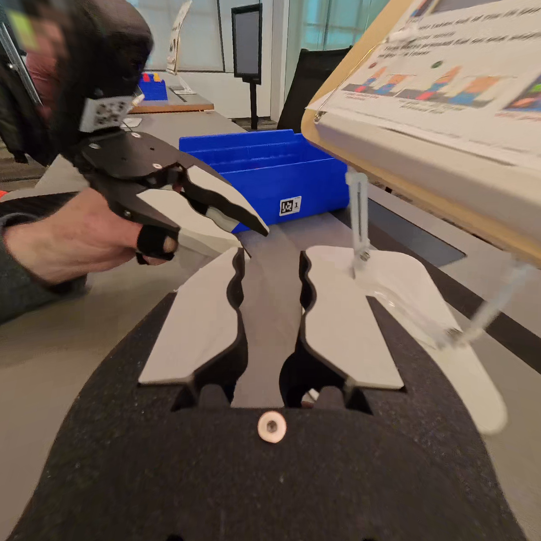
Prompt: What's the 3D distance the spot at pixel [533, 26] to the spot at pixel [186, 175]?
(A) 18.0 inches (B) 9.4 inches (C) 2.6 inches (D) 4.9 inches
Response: B

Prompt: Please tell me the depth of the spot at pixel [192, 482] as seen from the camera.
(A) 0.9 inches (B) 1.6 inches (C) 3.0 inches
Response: B

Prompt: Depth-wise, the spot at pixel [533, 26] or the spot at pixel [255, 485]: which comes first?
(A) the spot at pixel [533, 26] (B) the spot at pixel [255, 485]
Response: B

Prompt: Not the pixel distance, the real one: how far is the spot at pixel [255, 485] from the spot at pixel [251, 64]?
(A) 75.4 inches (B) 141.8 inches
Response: A

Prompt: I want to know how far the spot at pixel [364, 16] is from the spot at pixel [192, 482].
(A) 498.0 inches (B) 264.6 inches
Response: B

